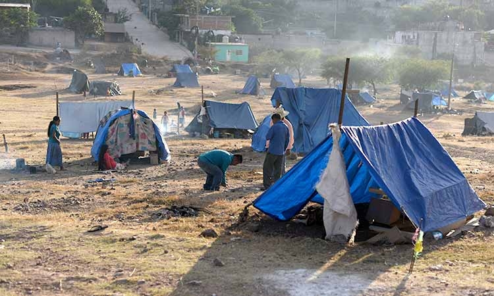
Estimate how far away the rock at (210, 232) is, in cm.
995.3
